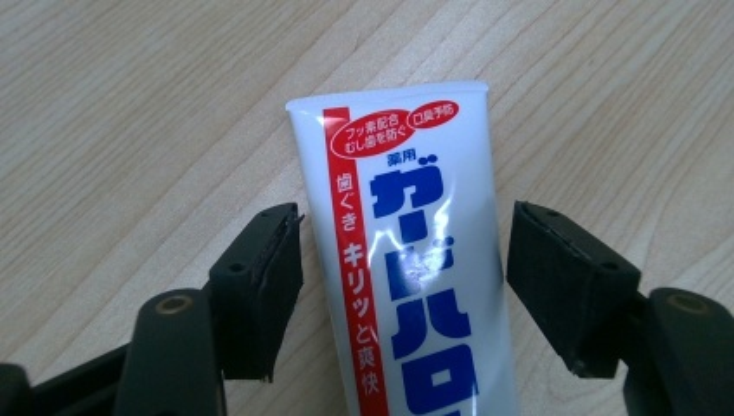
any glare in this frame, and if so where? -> Yes, shiny reflections on the tube's front
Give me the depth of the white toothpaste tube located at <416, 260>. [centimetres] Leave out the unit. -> 9.6
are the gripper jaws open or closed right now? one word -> Open
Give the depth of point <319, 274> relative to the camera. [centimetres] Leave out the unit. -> 11.9
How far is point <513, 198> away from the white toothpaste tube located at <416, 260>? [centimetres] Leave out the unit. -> 4.6
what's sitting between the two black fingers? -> A white tube with blue and red Japanese print is between the two black fingers.
